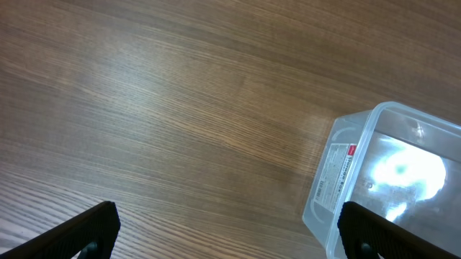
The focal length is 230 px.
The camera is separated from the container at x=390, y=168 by 35.0cm.
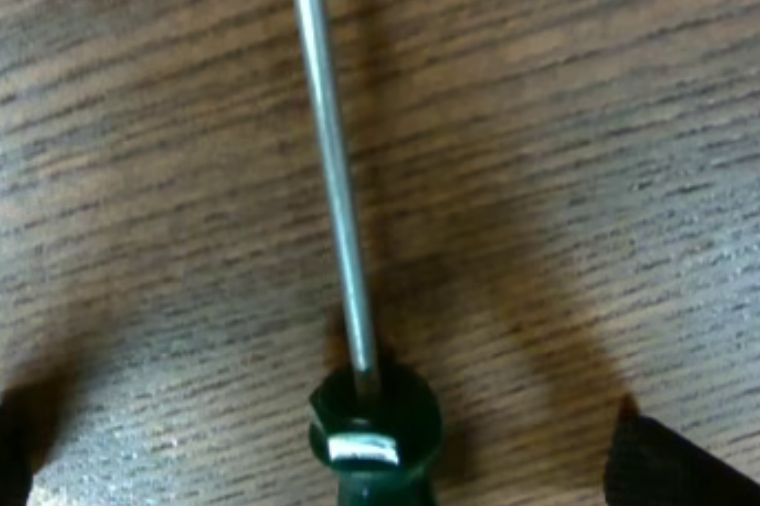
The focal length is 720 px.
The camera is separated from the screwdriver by 8.4cm.
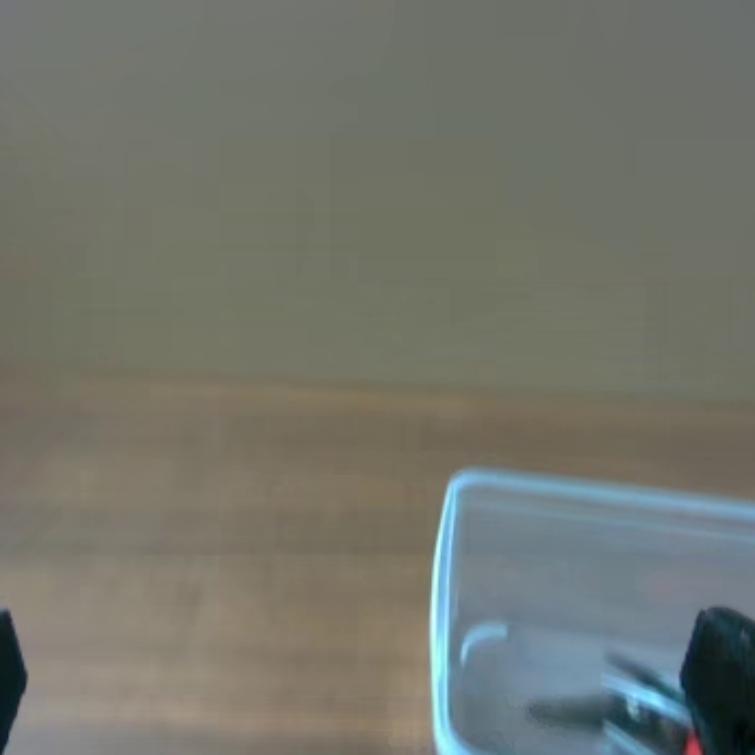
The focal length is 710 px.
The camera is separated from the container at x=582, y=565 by 43.8cm.
